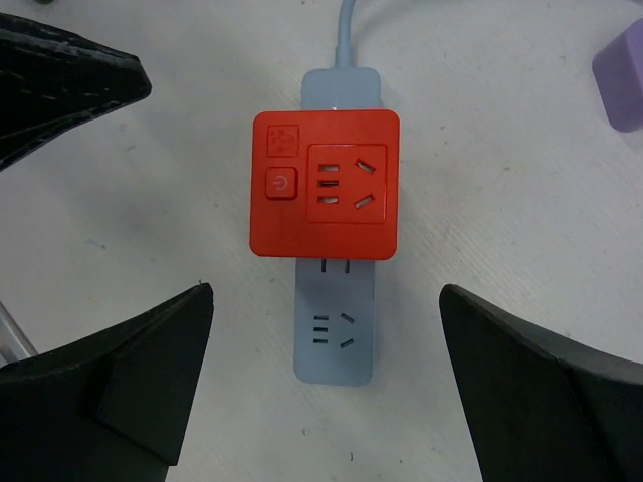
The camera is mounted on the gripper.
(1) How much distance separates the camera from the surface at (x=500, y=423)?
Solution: 9.6 cm
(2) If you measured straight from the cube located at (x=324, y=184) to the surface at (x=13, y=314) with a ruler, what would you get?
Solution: 25.6 cm
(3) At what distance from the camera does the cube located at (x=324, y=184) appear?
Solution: 15.7 cm
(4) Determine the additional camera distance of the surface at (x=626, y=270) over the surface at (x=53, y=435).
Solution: 15.1 cm
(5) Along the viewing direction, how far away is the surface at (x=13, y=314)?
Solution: 27.1 cm
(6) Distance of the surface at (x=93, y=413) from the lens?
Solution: 7.6 cm
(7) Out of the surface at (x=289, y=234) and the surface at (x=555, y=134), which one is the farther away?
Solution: the surface at (x=555, y=134)
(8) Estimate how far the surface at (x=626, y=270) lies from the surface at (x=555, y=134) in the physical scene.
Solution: 8.6 cm
